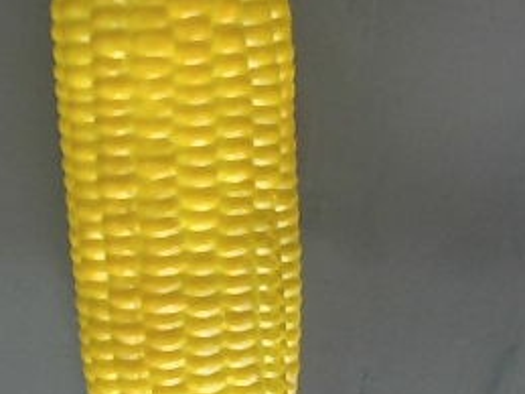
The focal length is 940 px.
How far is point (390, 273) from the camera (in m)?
0.227
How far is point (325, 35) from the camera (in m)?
0.221
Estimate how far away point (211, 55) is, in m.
0.178
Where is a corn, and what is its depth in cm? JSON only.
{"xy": [171, 11], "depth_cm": 17.7}
